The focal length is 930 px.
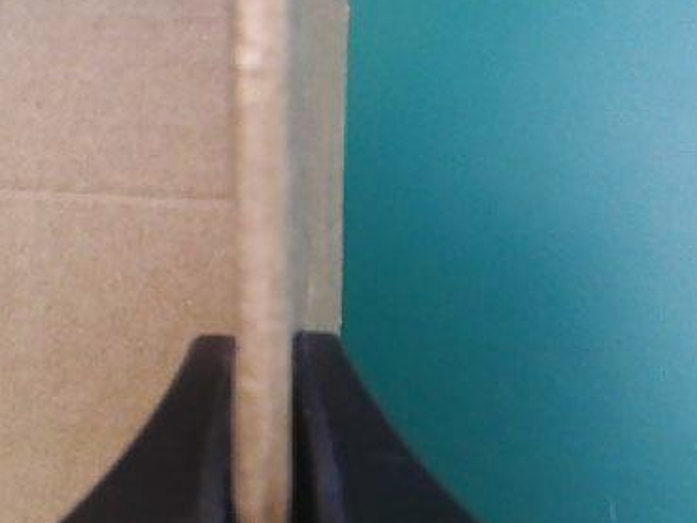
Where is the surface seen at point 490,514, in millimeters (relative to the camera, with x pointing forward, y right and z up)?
(351, 49, -88)

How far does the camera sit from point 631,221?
349 millimetres

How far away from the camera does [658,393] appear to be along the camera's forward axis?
1.112 feet

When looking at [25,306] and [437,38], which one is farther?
[437,38]

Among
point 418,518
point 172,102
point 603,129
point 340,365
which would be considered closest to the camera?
point 418,518

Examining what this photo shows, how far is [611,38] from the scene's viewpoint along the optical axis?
361 millimetres

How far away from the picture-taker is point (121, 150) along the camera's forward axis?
169 mm

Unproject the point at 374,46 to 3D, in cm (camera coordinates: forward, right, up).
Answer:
(39.4, 1.2, 9.2)

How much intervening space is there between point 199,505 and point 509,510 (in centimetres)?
28.5

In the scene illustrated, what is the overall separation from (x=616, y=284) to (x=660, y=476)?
65 mm

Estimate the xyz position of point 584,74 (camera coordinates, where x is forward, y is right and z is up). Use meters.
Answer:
(0.362, 0.090, 0.072)

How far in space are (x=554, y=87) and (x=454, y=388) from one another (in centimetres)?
12.1

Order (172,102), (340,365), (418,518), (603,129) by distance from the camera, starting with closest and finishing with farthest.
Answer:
(418,518)
(340,365)
(172,102)
(603,129)

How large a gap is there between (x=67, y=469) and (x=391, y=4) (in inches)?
10.54

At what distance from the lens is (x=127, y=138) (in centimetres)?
16.8

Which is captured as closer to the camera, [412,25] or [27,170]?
[27,170]

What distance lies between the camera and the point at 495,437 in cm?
35.5

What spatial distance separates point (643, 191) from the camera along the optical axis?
1.147ft

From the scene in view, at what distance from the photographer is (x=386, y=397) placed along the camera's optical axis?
37.0cm

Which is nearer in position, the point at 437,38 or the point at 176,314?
the point at 176,314

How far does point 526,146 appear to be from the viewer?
14.43 inches

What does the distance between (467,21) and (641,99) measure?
75 millimetres
